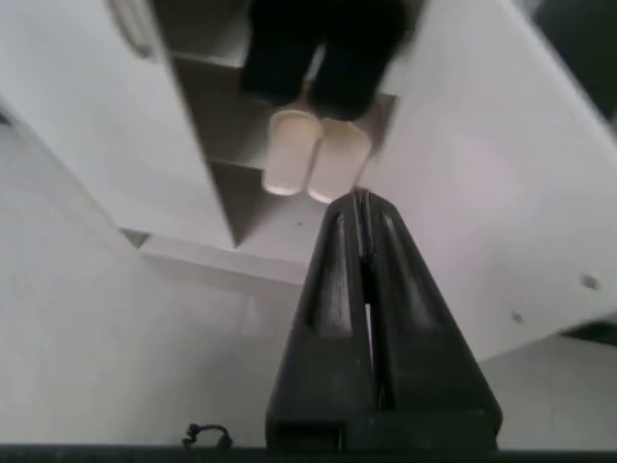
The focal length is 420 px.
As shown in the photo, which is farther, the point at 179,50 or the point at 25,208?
the point at 25,208

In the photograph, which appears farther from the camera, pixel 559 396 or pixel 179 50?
pixel 559 396

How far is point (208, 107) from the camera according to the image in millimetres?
778

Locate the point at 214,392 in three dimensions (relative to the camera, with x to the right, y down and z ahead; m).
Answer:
(-0.210, 0.359, 0.939)

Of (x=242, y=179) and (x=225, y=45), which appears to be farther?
(x=242, y=179)

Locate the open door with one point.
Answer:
[513,180]

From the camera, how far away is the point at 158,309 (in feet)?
3.280

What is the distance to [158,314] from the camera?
99.7 centimetres

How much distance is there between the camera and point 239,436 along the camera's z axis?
906mm

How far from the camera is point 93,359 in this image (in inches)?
38.49

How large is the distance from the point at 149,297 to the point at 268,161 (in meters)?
0.513

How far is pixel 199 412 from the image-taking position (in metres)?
0.931

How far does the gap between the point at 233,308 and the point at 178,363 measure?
0.172 m

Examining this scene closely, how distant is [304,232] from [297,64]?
44.7 cm

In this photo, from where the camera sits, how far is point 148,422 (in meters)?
0.929

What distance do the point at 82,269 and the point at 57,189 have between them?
0.254 meters

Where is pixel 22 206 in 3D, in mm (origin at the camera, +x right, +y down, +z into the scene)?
(-751, -66, 1131)

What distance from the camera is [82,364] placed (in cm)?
97.5
